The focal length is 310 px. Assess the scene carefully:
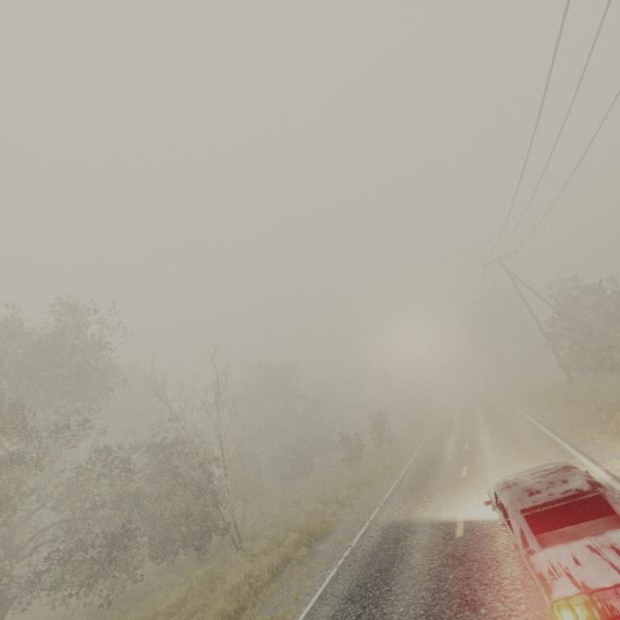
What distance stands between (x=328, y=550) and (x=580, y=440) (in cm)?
1014

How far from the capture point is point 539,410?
2027 centimetres

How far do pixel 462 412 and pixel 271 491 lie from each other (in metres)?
21.7

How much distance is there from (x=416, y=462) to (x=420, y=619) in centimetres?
1422

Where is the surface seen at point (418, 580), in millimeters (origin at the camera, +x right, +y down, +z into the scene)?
(2229, 5589, 6398)

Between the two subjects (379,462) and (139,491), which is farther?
(379,462)

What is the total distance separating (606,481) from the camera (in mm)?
7574

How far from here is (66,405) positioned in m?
15.4

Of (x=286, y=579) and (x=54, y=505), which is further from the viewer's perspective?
(x=54, y=505)

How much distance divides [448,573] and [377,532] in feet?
14.1

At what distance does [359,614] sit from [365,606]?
23 cm

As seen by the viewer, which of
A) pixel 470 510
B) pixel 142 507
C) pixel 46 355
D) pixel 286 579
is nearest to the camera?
pixel 470 510

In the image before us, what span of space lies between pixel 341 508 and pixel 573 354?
64.1 feet

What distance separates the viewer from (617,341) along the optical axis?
65.5 ft

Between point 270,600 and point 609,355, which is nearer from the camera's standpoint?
point 270,600

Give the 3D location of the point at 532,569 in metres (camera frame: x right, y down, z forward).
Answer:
(2.87, 3.35, 4.01)

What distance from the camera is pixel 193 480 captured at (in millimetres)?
16141

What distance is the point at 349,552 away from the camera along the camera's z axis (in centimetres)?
945

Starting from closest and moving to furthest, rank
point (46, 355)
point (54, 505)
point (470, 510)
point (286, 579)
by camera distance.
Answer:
point (470, 510)
point (286, 579)
point (54, 505)
point (46, 355)

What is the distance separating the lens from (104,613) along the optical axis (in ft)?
45.1
